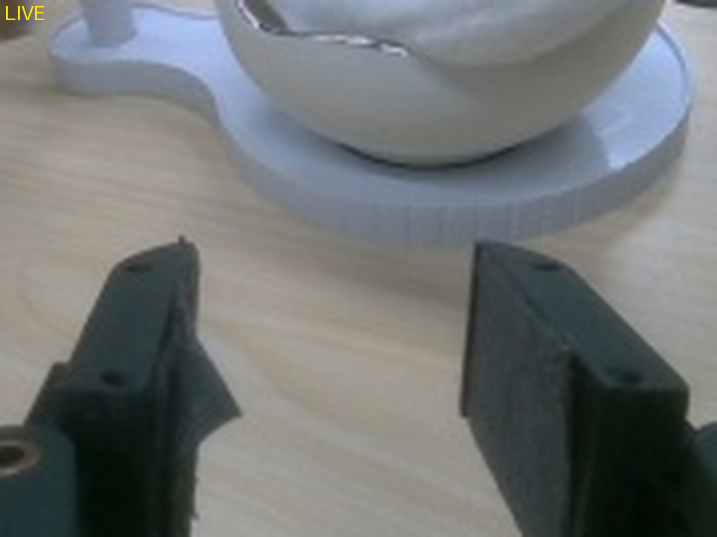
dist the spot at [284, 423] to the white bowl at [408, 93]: 3.6 inches
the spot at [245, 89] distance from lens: 12.5 inches
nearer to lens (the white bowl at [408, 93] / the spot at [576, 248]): the white bowl at [408, 93]
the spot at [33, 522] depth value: 2.4 inches
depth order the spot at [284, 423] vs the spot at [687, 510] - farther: the spot at [284, 423]
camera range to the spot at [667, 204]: 11.0 inches
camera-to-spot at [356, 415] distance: 8.8 inches
